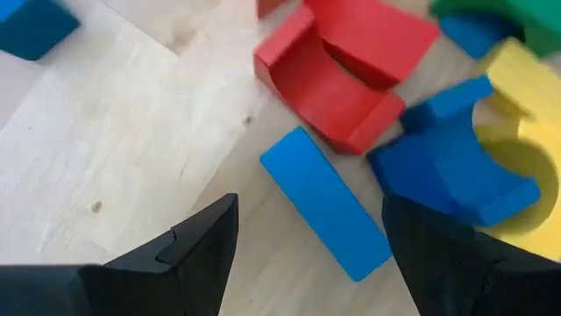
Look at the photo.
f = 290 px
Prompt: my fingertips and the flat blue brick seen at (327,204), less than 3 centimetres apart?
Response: Yep.

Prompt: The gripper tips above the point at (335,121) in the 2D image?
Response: Nope.

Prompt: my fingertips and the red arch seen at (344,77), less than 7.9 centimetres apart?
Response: Yep.

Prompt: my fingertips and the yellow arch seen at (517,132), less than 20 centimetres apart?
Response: Yep.

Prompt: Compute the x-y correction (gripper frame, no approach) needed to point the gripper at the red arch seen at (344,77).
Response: Right 1.7 centimetres, up 4.7 centimetres.

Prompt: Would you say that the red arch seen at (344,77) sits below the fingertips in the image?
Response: Nope.

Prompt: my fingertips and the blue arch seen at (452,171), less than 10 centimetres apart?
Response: Yep.

